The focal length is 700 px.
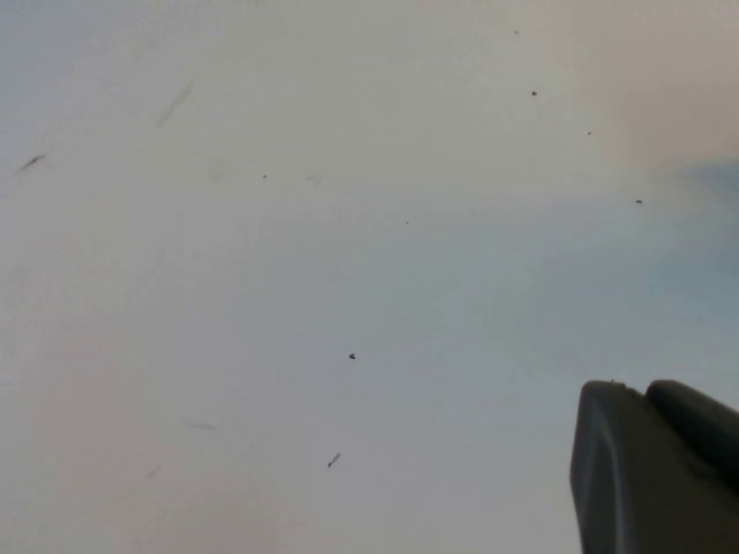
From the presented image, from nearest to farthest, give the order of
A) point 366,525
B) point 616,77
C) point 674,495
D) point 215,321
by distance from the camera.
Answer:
point 674,495, point 366,525, point 215,321, point 616,77

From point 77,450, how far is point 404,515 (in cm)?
12.6

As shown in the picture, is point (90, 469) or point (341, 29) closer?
point (90, 469)

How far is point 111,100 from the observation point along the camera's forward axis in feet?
1.492

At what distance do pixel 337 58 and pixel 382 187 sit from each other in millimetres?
152

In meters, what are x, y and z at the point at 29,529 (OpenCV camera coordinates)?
(-0.116, 0.082, 0.245)

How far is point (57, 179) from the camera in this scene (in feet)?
1.300

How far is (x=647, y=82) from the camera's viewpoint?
1.392ft

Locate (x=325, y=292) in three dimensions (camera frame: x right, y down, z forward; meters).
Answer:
(-0.018, 0.000, 0.316)

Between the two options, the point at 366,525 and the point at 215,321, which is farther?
the point at 215,321

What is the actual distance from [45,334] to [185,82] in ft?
0.729

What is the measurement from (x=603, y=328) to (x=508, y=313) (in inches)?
1.50

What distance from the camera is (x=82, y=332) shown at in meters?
0.309

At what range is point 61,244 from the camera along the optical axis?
1.164 ft

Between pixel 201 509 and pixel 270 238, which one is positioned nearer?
pixel 201 509

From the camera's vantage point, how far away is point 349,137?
406 millimetres

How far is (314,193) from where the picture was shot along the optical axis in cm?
37.0

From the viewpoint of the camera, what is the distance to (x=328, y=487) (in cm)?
24.6

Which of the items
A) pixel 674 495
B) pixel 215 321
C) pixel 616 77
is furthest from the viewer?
pixel 616 77

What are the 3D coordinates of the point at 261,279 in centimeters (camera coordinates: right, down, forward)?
(-4.8, -0.6, 32.5)

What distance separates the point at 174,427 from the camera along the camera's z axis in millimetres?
270

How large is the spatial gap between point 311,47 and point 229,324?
0.260 metres

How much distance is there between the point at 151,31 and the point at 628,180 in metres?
0.361
